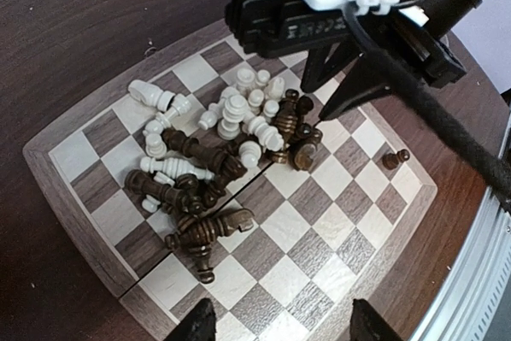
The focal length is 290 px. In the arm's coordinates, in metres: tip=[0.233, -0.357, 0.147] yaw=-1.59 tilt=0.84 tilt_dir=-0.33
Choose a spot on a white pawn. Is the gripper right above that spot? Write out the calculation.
White pawn: pixel (173, 167)
Going straight down, the gripper lands at: (234, 291)
Gap right in the picture: about -0.050 m
Gap up in the picture: about 0.083 m
Picture right, in the arm's axes = (cos(yaw), sin(yaw)) = (cos(-1.59), sin(-1.59)) = (-0.019, -1.000)
Picture up, in the arm's axes = (-sin(yaw), cos(yaw)) = (1.000, -0.019)
Move = gap right * picture right + gap up * picture up = -0.050 * (-0.019, -1.000) + 0.083 * (1.000, -0.019) = (0.084, 0.048) m
Goal = tip + move = (0.233, -0.357) + (0.084, 0.048) = (0.317, -0.309) m
Length of the move = sqrt(0.084^2 + 0.048^2) = 0.097 m
Lined up (within 0.02 m)? 0.097 >= 0.02, so no
